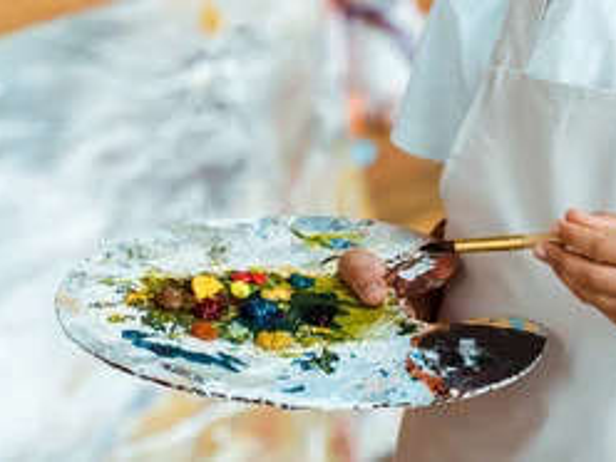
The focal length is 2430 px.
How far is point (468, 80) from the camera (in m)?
1.812
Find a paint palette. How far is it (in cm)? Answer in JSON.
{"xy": [296, 366], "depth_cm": 161.0}
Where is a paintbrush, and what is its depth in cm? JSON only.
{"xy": [555, 239], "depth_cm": 158.6}
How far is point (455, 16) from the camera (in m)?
1.796
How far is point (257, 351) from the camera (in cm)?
163.4
